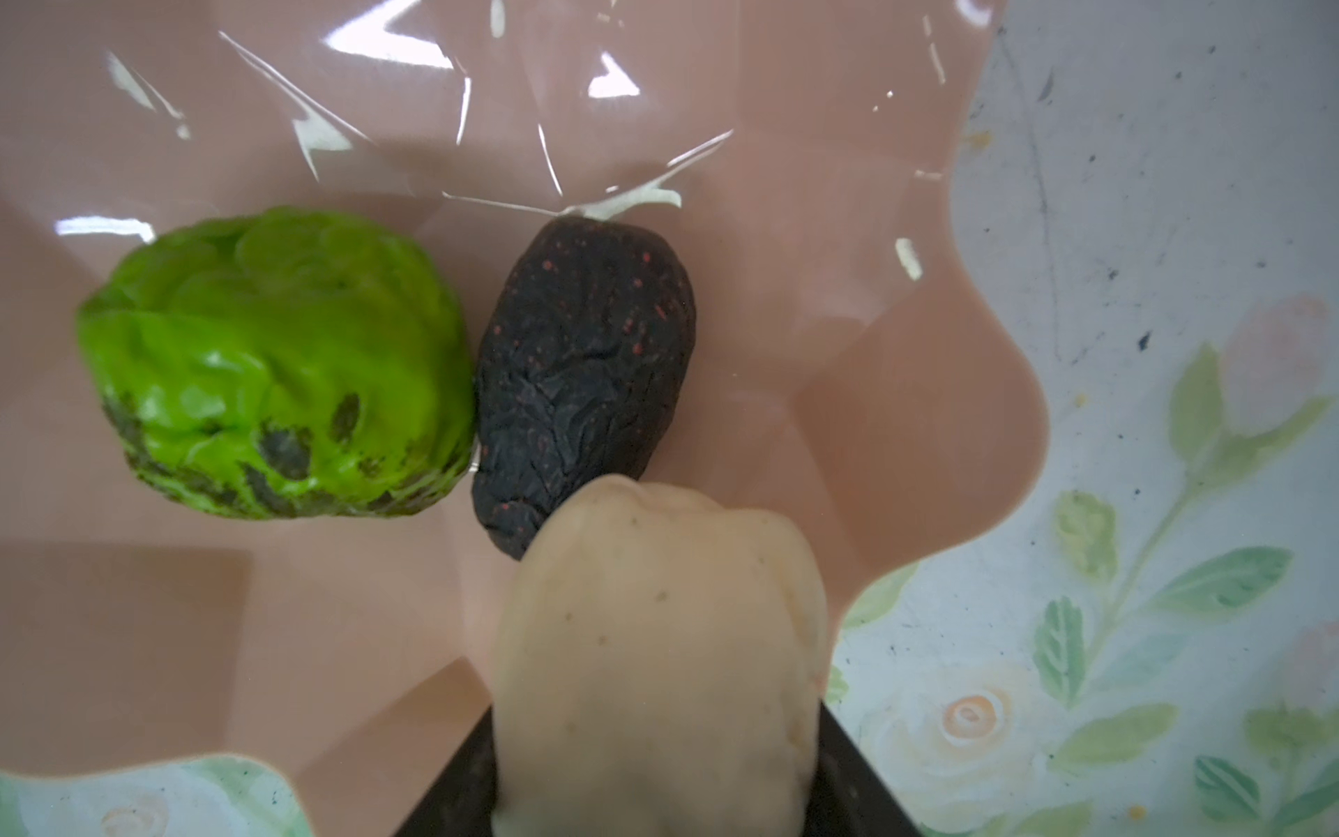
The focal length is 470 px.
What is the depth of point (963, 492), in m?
0.102
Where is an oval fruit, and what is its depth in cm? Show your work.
Position in the image: (580, 363)
Edge pixels: (478, 362), (670, 422)
Size in the image = √((670 − 478)² + (422 − 362)²) = 201 px
Actual size ≈ 4.6 cm
Distance from the camera = focal length × actual size ÷ size in the image = 470 × 4.6 ÷ 201 = 10.8 cm
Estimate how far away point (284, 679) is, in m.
0.133
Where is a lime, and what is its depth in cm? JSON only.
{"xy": [278, 363], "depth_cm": 8.4}
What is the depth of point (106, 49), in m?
0.104
